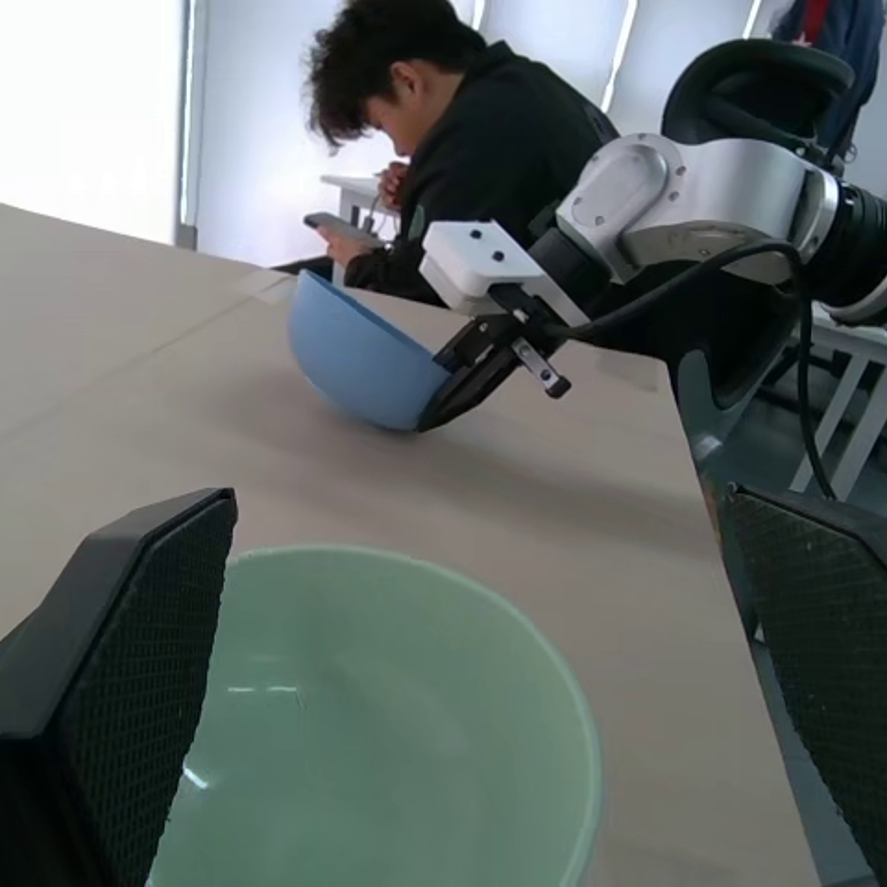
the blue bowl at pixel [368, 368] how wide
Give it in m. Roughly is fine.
I'd put it at 0.06 m.
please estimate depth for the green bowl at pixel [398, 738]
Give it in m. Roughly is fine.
Depth: 0.23 m.
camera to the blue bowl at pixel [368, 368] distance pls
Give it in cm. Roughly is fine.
About 42 cm.
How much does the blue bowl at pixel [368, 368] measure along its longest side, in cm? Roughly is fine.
Looks like 10 cm.
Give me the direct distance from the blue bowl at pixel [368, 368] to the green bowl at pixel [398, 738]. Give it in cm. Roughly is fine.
approx 24 cm
